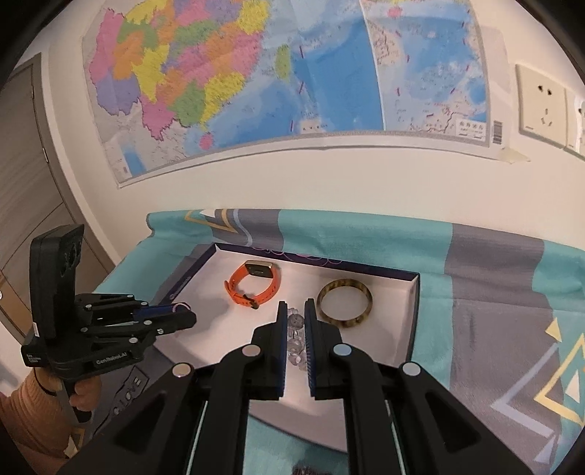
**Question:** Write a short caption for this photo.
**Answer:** A robot gripper reaches over a shallow white box of small accessories beneath a colourful wall map.

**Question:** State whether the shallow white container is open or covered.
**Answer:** The shallow white container is open at the top.

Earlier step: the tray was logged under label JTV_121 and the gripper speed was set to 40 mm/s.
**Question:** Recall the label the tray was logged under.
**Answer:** Label JTV_121

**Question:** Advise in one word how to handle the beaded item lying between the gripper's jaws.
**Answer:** Gently

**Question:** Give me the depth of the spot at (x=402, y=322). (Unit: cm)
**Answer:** 21cm

